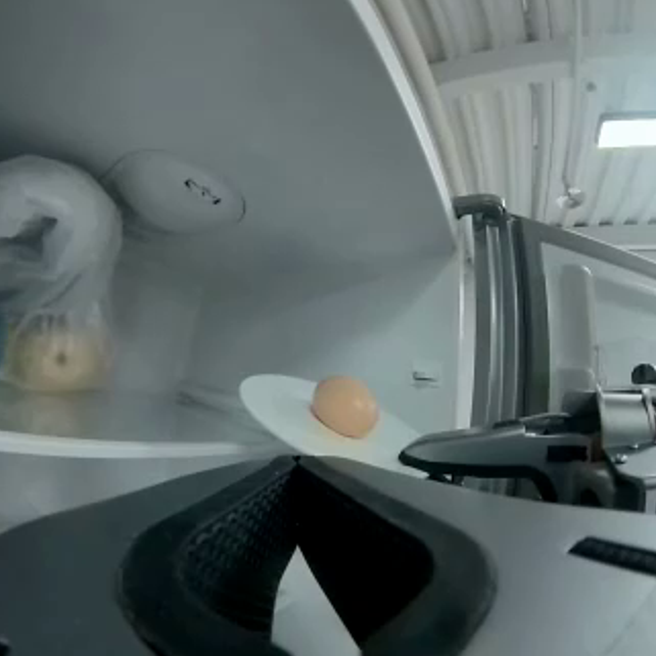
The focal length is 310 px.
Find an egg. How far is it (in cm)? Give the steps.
Location: (346, 405)
Edges: (321, 381), (370, 430)
Size in the image = √((370 − 321)² + (430 − 381)²) = 69 px
True size ≈ 5.0 cm
Distance from the camera = focal length × true size ÷ size in the image = 310 × 5.0 ÷ 69 = 22.5 cm
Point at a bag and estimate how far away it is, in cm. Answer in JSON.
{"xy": [23, 227], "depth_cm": 16.8}
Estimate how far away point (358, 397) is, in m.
0.21
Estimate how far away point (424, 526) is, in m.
0.06
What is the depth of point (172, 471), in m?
0.47
